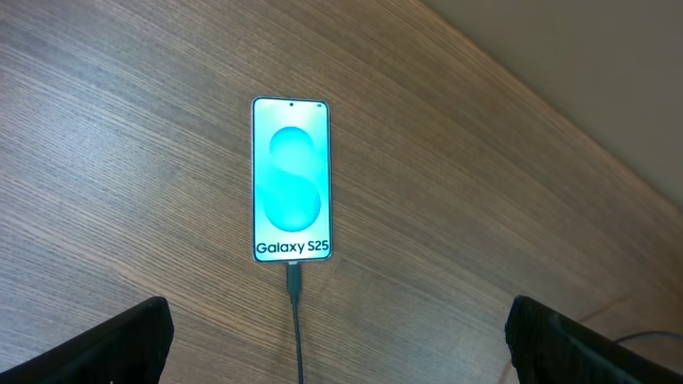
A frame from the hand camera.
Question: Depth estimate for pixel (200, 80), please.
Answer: Approximately 12.0 inches.

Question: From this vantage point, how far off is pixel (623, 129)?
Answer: 16.3 inches.

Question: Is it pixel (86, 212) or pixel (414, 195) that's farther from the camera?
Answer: The farther one is pixel (414, 195).

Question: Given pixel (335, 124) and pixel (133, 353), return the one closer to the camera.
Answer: Pixel (133, 353) is nearer the lens.

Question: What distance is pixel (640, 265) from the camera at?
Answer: The camera is 17.9 inches from pixel (640, 265).

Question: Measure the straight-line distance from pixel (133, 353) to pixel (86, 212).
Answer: Around 9.8 inches, point to point.

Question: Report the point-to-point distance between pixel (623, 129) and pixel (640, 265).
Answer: About 7.3 inches apart.

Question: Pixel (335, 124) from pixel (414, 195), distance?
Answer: Just about 4.3 inches.

